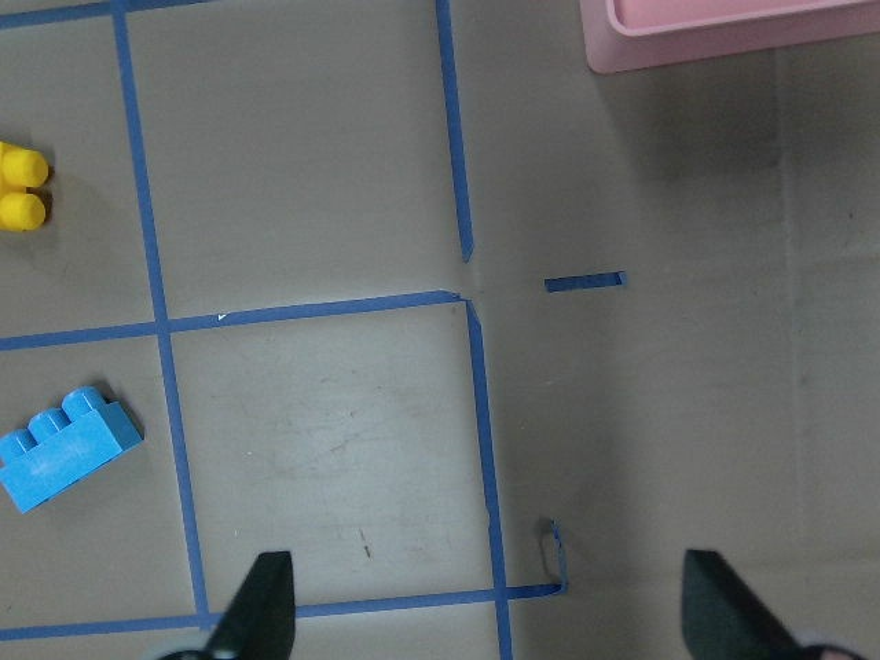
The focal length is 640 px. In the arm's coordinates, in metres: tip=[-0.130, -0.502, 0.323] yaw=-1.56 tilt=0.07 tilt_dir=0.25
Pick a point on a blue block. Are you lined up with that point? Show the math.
Blue block: at (74, 439)
Where the gripper would land: (470, 387)
Error right in the picture: about -0.293 m
Error up in the picture: about -0.029 m
Picture right, in the arm's axes = (cos(yaw), sin(yaw)) = (cos(-1.56), sin(-1.56)) = (0.011, -1.000)
Picture up, in the arm's axes = (-sin(yaw), cos(yaw)) = (1.000, 0.011)
Move = error right * picture right + error up * picture up = -0.293 * (0.011, -1.000) + (-0.029) * (1.000, 0.011) = (-0.032, 0.293) m
New position = tip + move = (-0.130, -0.502) + (-0.032, 0.293) = (-0.162, -0.209) m
Distance to move = sqrt((-0.032)^2 + 0.293^2) = 0.295 m
Lined up (within 0.02 m)? 0.295 >= 0.02, so no
